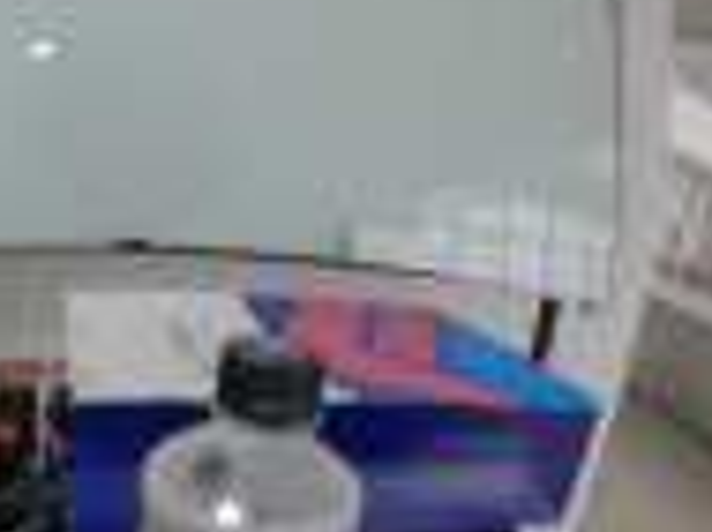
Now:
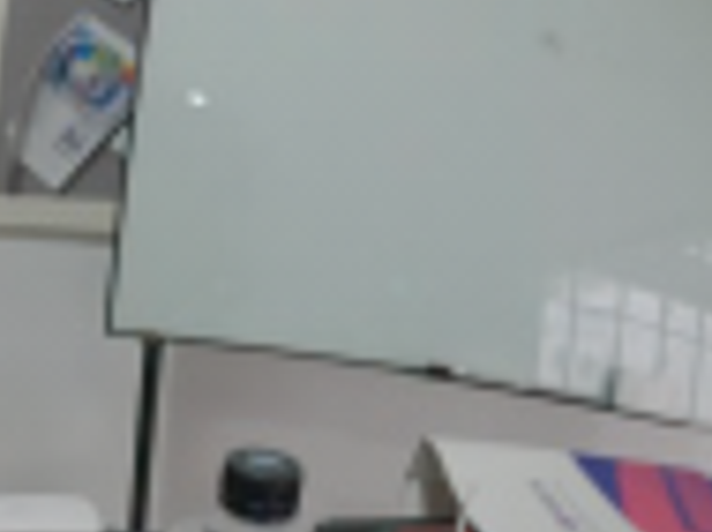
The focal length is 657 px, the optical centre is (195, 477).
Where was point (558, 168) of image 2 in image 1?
[265, 38]
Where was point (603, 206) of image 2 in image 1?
[322, 67]
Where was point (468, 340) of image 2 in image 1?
[173, 213]
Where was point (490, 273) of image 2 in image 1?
[192, 146]
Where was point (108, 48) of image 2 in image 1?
out of view
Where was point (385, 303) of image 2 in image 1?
[83, 189]
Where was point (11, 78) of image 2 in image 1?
out of view
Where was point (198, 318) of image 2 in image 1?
out of view
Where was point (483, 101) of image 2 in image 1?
out of view
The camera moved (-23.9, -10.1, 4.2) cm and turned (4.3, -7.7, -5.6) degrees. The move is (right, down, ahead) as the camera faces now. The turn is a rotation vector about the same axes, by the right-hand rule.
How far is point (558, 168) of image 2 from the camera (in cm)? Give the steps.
Match in image 1: (265, 38)
Lens distortion: too large to triangulate
Depth ≈ 70.8 cm
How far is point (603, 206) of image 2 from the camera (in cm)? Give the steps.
Match in image 1: (322, 67)
Lens distortion: too large to triangulate
Depth ≈ 72.0 cm
